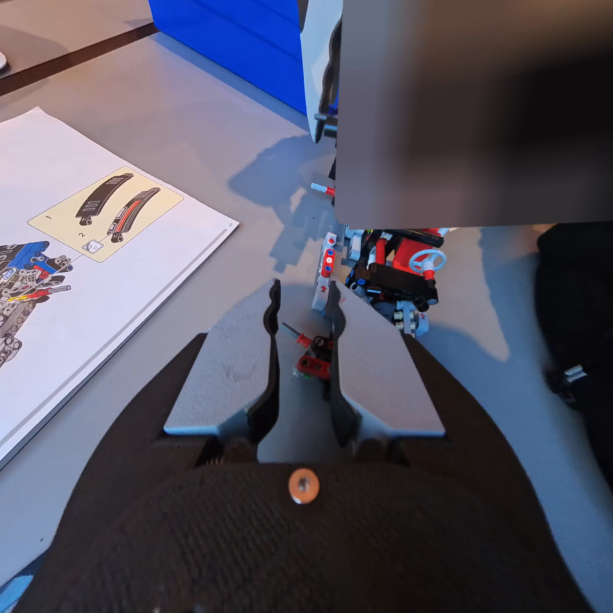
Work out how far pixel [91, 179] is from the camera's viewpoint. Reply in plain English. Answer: Pixel [91, 179] lies at roughly 20.2 cm from the camera.
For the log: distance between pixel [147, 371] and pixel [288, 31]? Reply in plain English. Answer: The vector from pixel [147, 371] to pixel [288, 31] has a length of 36.1 cm.
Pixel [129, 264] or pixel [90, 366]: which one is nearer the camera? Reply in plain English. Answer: Checking pixel [129, 264] against pixel [90, 366], the one with less depth is pixel [90, 366].
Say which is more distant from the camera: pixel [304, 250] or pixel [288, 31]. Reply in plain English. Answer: Of pixel [304, 250] and pixel [288, 31], the one with the larger depth is pixel [288, 31].
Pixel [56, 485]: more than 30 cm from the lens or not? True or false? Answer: False
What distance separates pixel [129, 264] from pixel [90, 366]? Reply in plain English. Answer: The distance from pixel [129, 264] to pixel [90, 366] is 7.1 cm.
